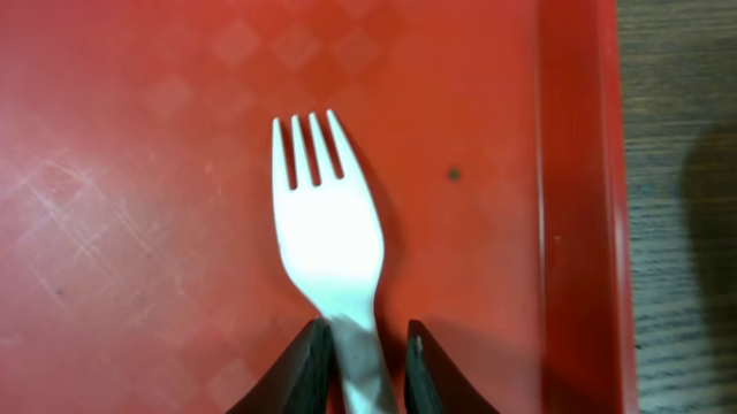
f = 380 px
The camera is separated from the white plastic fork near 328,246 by 9.6 cm.
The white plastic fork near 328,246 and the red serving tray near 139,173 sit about 5.8 cm from each other.
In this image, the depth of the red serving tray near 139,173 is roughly 10.4 cm.
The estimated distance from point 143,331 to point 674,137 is 16.7 cm.
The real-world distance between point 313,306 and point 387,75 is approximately 7.0 cm.
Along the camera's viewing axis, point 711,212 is 11.4 cm out.
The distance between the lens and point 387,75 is 11.2 cm.
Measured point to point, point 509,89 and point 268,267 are 8.8 cm apart.
